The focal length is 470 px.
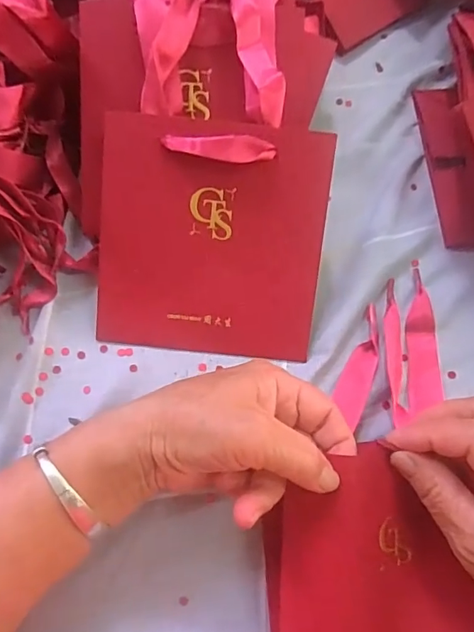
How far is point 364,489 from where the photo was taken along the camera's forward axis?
234mm

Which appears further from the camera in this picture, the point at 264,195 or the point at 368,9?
the point at 368,9

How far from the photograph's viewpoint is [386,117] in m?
0.390

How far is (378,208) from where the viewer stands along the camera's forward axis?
1.142 ft

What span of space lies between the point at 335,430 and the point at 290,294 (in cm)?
9.8

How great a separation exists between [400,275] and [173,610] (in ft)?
0.849

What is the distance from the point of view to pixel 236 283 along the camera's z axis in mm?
304

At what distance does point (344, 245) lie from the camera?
33.5 cm

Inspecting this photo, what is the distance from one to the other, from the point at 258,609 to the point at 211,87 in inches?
12.51

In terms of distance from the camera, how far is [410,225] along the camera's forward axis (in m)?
0.344

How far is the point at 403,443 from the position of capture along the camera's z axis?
23.8cm

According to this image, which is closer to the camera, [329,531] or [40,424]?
[329,531]

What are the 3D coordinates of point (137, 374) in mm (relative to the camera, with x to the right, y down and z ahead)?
(-65, 38, 300)

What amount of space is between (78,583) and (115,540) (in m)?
0.030

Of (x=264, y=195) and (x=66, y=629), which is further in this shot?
(x=264, y=195)

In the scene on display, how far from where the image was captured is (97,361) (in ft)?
0.992

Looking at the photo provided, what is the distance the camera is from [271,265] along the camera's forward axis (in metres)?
0.303

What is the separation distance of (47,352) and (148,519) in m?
0.125

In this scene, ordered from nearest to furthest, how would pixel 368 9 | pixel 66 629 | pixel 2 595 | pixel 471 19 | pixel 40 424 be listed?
pixel 2 595, pixel 66 629, pixel 40 424, pixel 471 19, pixel 368 9

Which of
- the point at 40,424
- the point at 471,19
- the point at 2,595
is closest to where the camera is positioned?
the point at 2,595

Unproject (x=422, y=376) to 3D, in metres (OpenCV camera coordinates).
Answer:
(0.120, 0.040, 0.306)

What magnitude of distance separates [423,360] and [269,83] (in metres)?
0.195

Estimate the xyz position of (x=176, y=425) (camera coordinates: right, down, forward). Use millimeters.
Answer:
(-28, 51, 211)
